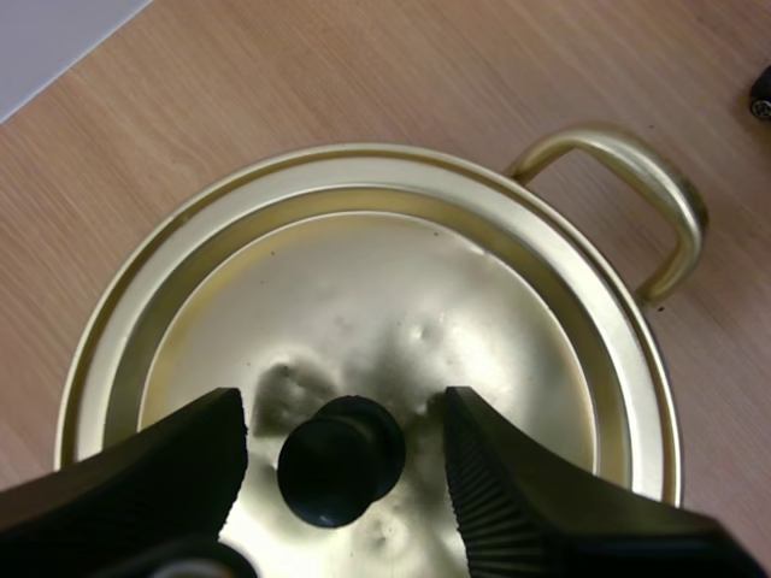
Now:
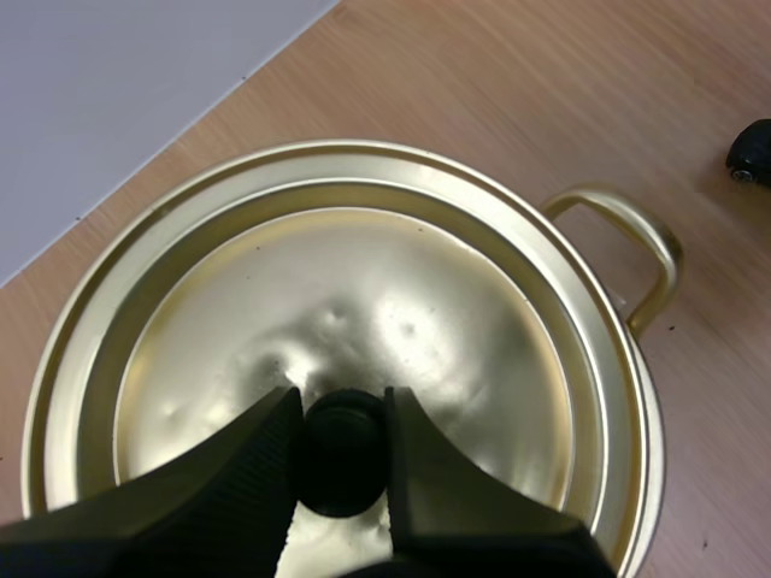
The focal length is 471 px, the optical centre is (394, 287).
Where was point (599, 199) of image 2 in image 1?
[605, 144]
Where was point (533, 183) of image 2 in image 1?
[507, 135]
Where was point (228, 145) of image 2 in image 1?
[137, 78]
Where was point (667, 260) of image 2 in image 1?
[693, 227]
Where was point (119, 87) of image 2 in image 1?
out of view
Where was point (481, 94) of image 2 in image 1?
[448, 26]
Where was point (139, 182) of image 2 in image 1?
[21, 121]
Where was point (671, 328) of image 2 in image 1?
[660, 309]
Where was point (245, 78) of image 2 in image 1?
out of view
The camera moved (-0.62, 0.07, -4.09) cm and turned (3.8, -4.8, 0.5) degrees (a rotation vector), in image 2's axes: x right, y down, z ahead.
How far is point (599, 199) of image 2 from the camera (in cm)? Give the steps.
Match in image 1: (605, 144)
Lens distortion: small
Without the rotation = (605, 144) rotated by (-3.8, 4.8, -0.5) degrees = (649, 170)
Disparity in x = 649 - 599 = 50 px
Pixels from centre = 649 - 394 = 255 px
Depth = (focal length * move right - pixels from centre * move ahead) / disparity = (471 * (-0.62) - 255 * (-4.09)) / 50 = (-292.02 - (-1042.95)) / 50 = 750.93 / 50 = 15.0 cm
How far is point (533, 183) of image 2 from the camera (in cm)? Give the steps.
Match in image 1: (507, 135)
Lens distortion: small
Without the rotation = (507, 135) rotated by (-3.8, 4.8, -0.5) degrees = (546, 165)
Disparity in y = 165 - 183 = -18 px
Pixels from centre = 165 - 287 = -122 px
Depth = (focal length * move down - pixels from centre * move ahead) / disparity = (471 * 0.07 - (-122) * (-4.09)) / (-18) = (32.97 - 498.98) / (-18) = -466.01 / (-18) = 25.9 cm
